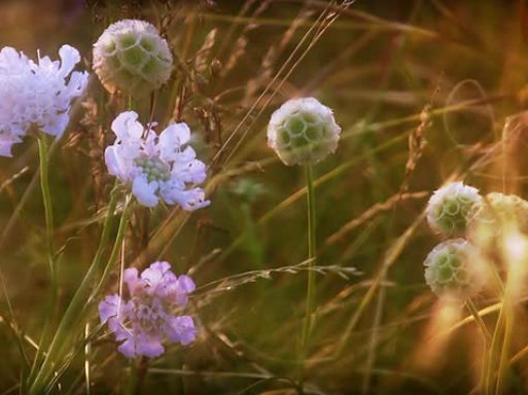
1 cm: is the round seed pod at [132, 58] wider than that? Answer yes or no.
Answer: Yes
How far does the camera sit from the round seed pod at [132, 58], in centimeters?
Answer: Roughly 40.0 cm
